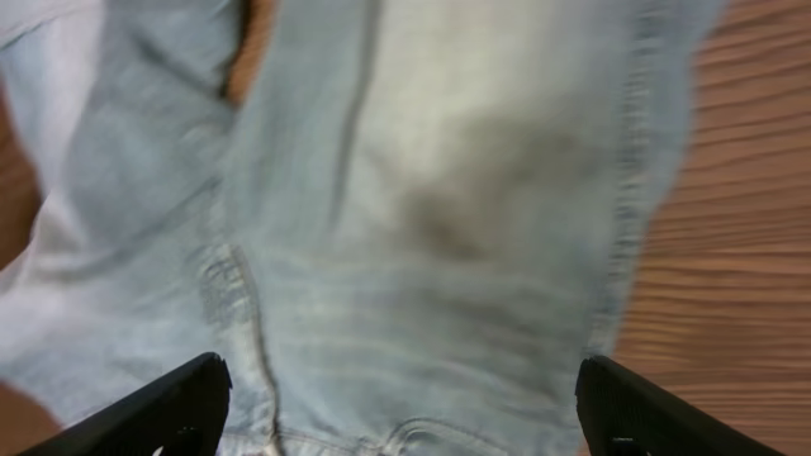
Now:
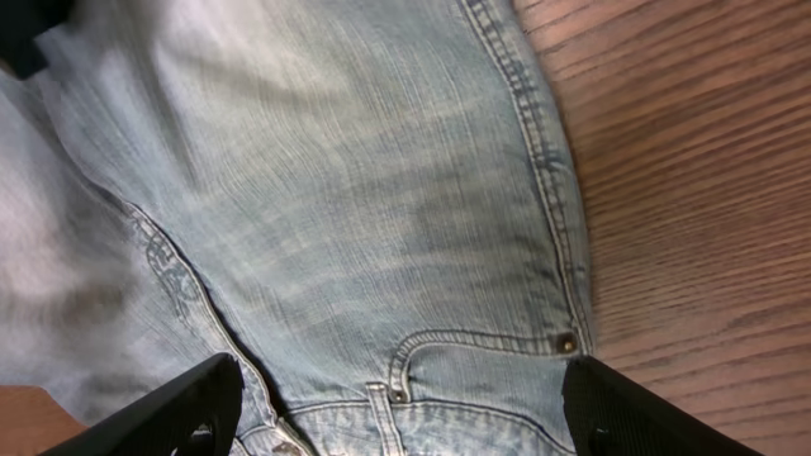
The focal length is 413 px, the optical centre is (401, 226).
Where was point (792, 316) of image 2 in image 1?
out of view
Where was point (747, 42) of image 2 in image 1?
out of view
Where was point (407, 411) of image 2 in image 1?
out of view
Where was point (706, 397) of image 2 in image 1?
out of view
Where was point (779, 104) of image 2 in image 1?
out of view
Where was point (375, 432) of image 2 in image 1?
out of view
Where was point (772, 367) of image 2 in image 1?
out of view
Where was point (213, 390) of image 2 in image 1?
on the gripper
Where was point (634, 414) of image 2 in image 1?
on the gripper
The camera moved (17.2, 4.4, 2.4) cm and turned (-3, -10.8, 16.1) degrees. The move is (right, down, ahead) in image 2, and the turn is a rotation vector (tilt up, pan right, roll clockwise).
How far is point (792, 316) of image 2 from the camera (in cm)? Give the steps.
In image 1: out of view, so can't triangulate
Depth ≈ 16.9 cm
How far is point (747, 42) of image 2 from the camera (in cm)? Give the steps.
In image 1: out of view, so can't triangulate
Depth ≈ 14.5 cm
